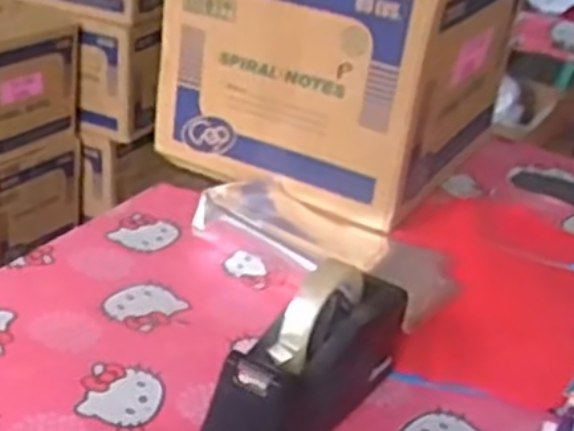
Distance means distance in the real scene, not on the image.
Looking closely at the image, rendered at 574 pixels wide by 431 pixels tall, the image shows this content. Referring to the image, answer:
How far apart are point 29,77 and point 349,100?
1.42 m

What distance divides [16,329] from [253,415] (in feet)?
0.93

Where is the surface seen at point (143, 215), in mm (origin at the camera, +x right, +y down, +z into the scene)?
(-172, 0, 1082)

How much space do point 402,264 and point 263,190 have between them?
0.681 feet

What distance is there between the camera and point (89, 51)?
8.043 ft

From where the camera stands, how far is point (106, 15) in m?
2.39

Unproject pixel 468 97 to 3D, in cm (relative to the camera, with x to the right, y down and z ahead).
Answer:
(24.2, -15.8, 128.0)

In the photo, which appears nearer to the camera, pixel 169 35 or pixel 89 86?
pixel 169 35

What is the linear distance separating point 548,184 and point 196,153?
0.51 meters

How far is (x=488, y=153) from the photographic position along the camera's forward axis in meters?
1.38

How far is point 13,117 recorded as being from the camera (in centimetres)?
226.7

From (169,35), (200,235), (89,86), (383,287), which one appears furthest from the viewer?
(89,86)

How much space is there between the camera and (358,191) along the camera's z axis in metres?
1.11

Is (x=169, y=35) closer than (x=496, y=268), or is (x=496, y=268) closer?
(x=496, y=268)

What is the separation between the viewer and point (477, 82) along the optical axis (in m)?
1.30

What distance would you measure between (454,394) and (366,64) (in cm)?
40.1

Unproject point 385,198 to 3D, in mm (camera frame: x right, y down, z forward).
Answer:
(113, -19, 1094)

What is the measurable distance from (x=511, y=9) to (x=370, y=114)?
1.156 feet

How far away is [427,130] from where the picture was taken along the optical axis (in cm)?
113.8

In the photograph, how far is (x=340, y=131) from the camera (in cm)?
110.2

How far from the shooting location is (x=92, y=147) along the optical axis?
8.386ft

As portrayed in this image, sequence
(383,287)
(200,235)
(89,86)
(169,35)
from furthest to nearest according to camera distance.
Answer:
(89,86), (169,35), (200,235), (383,287)
